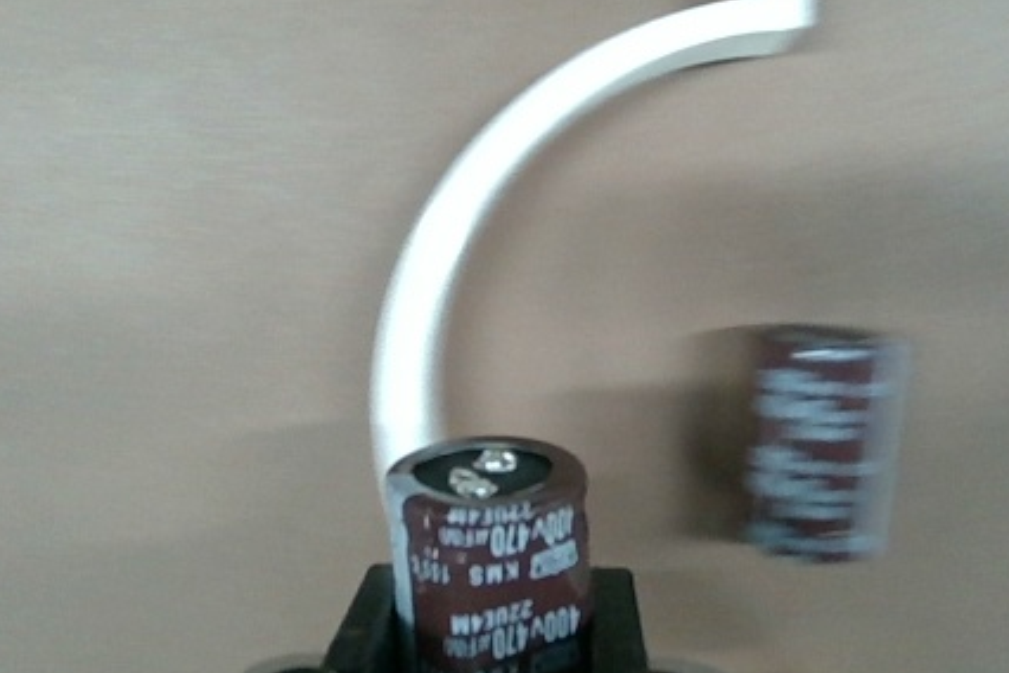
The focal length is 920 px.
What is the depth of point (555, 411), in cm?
21.3
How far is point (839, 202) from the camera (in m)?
0.207
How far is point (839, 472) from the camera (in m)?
0.184
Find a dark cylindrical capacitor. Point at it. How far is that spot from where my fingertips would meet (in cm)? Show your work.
Where the fingertips would meet: pixel (497, 651), depth ≈ 16.4 cm
Dark cylindrical capacitor: pixel (486, 513), depth ≈ 12.5 cm
Forward = object depth − fingertip depth = 12.5 − 16.4 = -3.9 cm
Right of the fingertips ≈ 0.1 cm
Down from the fingertips ≈ -3.4 cm
Distance = √(forward² + right² + down²) = √((-3.9)² + 0.1² + (-3.4)²) = 5.2 cm
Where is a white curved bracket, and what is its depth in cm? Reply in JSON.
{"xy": [761, 22], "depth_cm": 17.8}
